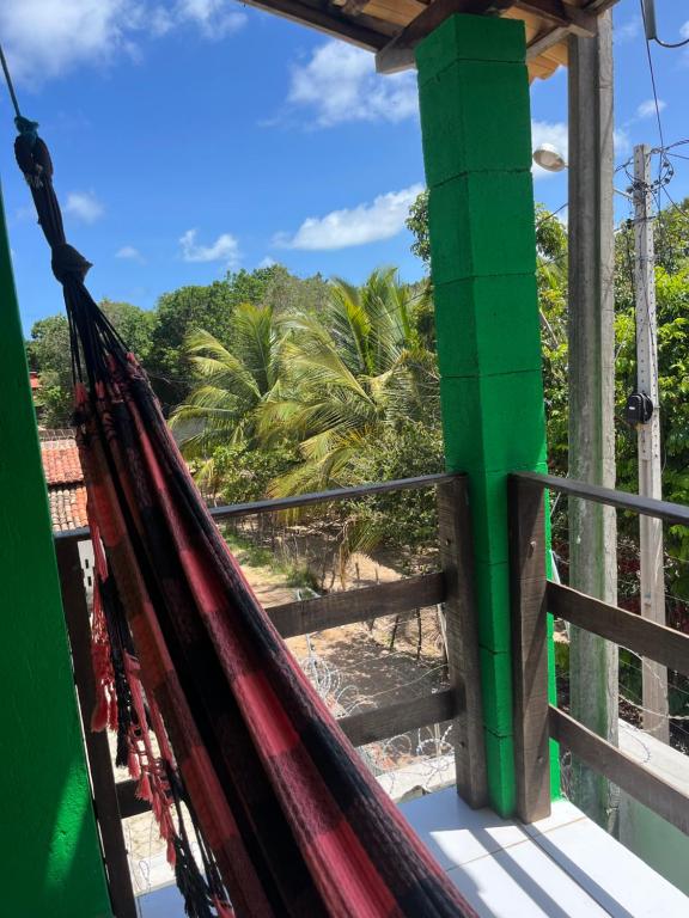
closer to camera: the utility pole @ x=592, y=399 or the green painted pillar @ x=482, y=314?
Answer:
green painted pillar
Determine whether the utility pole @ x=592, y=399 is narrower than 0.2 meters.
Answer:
Yes
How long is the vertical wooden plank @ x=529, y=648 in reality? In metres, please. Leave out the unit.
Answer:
0.92
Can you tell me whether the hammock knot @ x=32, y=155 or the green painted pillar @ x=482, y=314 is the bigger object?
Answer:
green painted pillar
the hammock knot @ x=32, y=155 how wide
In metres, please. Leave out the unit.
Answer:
0.07
